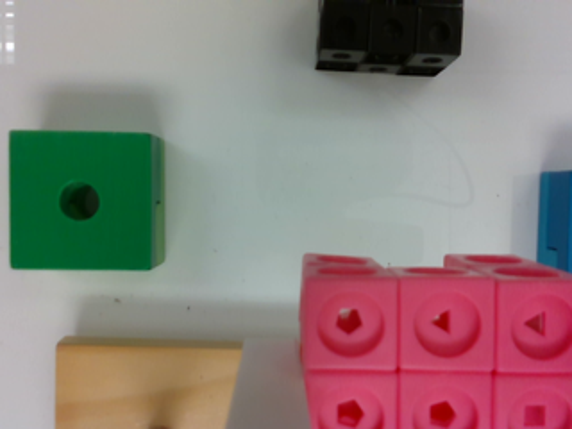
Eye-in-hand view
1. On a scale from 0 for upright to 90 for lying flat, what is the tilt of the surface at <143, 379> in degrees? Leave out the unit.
88
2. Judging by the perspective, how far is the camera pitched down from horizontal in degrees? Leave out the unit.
89
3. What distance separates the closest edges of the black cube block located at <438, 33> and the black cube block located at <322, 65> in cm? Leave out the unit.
2.1
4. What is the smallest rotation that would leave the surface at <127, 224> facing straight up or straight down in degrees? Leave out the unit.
1
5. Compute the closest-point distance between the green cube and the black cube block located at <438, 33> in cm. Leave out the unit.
11.0
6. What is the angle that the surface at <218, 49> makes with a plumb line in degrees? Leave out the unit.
90
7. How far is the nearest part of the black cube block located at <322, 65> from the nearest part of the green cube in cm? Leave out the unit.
7.7
